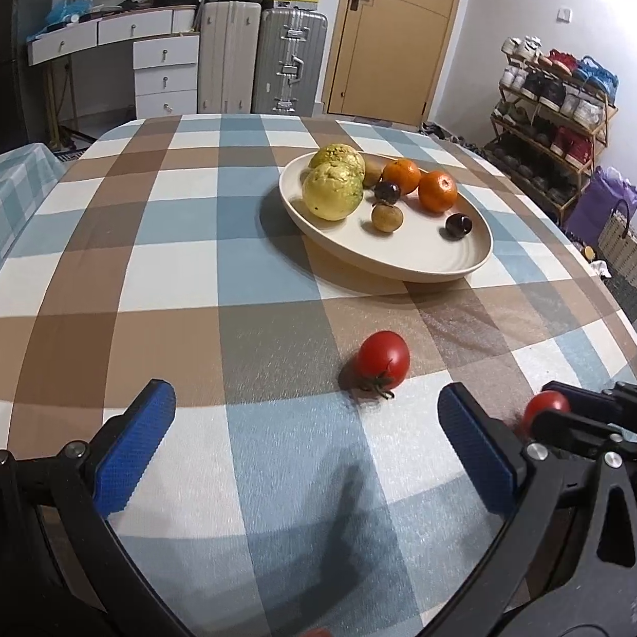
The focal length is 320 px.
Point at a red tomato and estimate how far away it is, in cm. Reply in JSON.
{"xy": [381, 362], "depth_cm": 15.0}
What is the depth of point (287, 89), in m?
1.47
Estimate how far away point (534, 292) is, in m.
0.25
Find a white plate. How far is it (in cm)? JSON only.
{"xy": [418, 253], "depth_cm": 25.3}
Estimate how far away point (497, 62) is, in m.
1.48
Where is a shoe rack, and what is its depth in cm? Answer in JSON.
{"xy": [564, 162], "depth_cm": 105.7}
